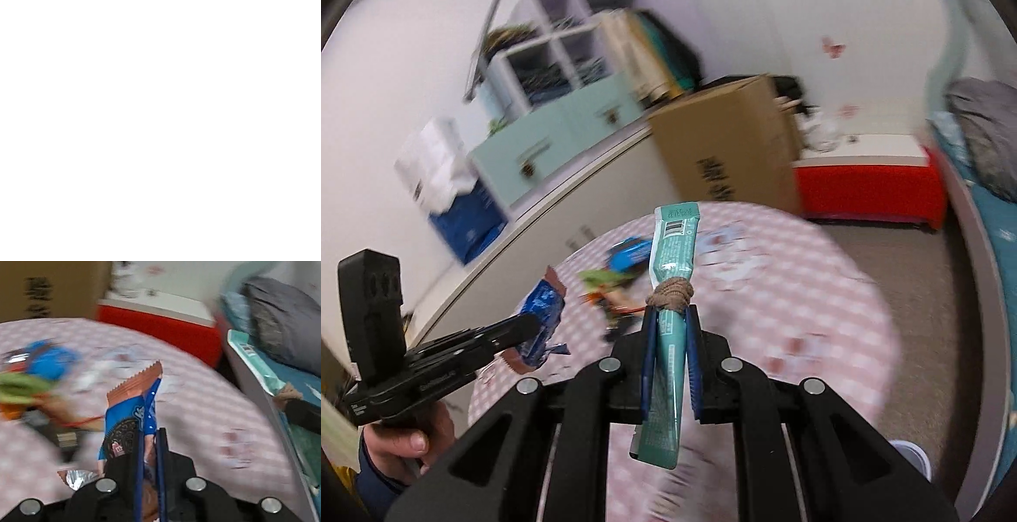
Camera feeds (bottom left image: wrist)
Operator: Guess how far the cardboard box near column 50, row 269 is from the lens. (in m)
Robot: 0.761
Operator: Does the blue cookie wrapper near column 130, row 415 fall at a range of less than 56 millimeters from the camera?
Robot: Nope
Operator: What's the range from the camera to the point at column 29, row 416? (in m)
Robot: 0.237
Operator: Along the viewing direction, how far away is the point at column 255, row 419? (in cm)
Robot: 35.0
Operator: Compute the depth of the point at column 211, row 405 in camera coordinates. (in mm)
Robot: 348
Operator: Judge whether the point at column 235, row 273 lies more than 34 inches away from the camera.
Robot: Yep
